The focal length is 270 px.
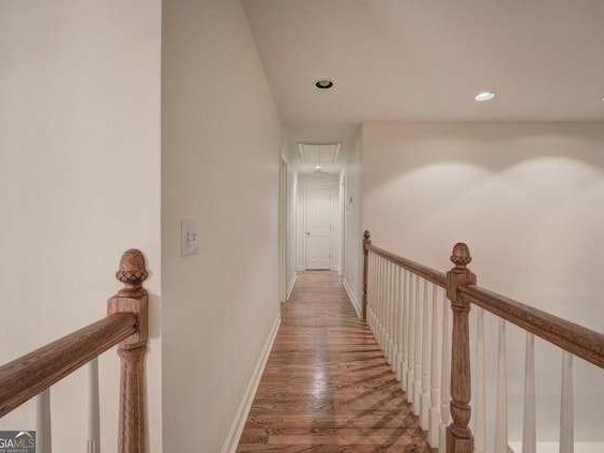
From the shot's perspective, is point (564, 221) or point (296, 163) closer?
point (564, 221)

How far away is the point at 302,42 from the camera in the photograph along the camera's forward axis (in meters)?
1.84

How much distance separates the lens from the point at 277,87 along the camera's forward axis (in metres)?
2.47

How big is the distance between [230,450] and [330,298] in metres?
2.91

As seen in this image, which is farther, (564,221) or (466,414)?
(564,221)

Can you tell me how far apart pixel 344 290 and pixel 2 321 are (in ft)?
13.8

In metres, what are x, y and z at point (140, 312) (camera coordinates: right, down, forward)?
(-0.42, 0.22, 0.73)

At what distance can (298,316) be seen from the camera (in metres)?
3.30

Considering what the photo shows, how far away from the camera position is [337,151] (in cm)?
455

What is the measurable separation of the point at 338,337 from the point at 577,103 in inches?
133

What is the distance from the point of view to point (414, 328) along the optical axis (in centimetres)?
163

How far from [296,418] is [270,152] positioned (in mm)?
2071

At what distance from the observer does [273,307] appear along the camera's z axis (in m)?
2.76

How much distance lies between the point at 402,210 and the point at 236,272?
239 centimetres

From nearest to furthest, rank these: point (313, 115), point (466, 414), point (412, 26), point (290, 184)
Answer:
point (466, 414) → point (412, 26) → point (313, 115) → point (290, 184)

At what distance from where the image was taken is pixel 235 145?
1.43m

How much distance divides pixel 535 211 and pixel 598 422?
8.08ft

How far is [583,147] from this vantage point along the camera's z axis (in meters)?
3.15

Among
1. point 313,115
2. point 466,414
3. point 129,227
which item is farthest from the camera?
point 313,115

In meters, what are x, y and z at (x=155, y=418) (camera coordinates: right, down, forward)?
(-0.40, 0.53, 0.77)

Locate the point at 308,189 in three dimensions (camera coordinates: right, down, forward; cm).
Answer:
(19, -92, 667)

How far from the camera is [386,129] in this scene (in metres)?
3.26

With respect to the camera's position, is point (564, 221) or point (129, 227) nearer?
point (129, 227)
